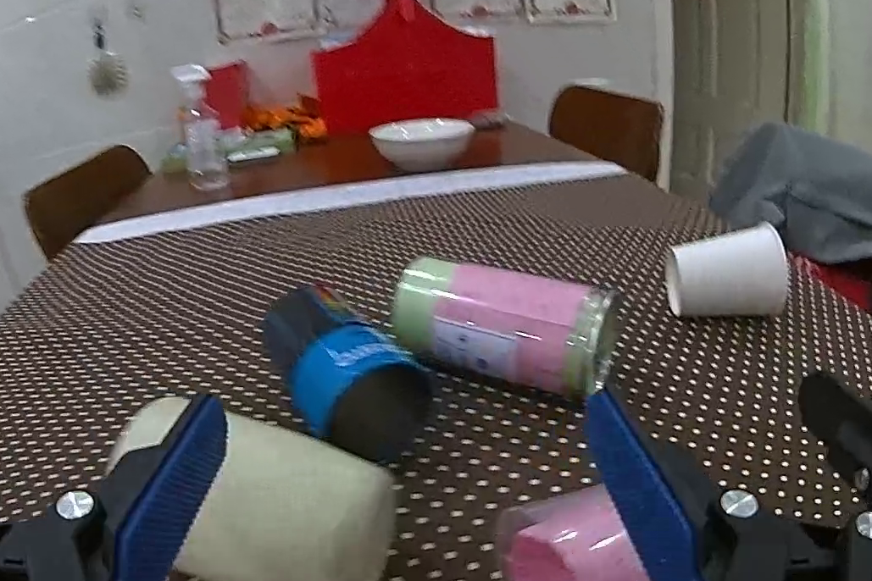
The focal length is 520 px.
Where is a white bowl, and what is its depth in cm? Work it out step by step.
Position in the image: (420, 143)
Edge pixels: (378, 150), (469, 140)
Size in pixels = √((469 - 378)² + (150 - 140)²) = 92 px
Real size ≈ 14.6 cm
Distance from the camera = focal length · real size / size in pixels = 520 · 14.6 / 92 = 82.5 cm
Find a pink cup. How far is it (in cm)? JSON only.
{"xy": [575, 575], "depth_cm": 13.6}
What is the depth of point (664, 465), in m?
0.084
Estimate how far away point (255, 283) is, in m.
0.490
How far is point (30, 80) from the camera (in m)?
1.136
